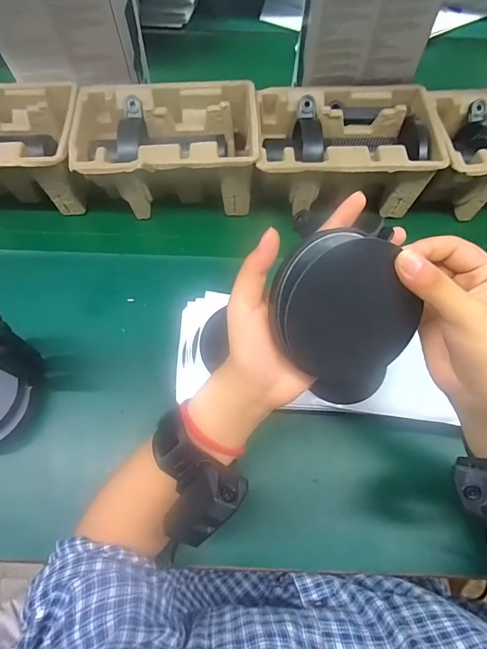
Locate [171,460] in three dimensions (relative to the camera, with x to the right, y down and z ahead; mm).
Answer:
(-53, 99, 279)

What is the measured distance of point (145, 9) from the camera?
0.66m

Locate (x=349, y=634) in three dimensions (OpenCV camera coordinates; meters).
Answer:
(0.073, 0.213, 0.266)

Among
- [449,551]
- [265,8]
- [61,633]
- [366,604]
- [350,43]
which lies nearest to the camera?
[61,633]

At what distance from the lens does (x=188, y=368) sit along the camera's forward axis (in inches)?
15.85

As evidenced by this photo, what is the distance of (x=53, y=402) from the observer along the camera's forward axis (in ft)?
1.34

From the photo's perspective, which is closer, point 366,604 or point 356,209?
point 356,209

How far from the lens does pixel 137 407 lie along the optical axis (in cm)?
42.9

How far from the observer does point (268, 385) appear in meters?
0.26

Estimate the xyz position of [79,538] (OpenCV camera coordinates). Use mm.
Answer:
(-127, 165, 297)

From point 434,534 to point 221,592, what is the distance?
242 mm

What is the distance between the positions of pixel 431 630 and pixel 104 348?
0.39 metres

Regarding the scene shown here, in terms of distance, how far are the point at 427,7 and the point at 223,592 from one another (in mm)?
705

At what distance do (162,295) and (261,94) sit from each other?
28.8 centimetres

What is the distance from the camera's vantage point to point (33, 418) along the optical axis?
39.8 centimetres

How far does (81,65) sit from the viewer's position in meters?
0.48

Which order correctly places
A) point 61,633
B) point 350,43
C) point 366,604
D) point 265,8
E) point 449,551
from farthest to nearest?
1. point 265,8
2. point 350,43
3. point 449,551
4. point 366,604
5. point 61,633

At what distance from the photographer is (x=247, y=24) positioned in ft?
2.40

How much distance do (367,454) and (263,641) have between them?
21.9 cm

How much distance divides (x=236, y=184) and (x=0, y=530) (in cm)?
45.0

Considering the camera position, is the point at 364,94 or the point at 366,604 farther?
the point at 364,94

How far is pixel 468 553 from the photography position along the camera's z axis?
1.242 ft

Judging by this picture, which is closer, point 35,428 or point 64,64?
point 35,428
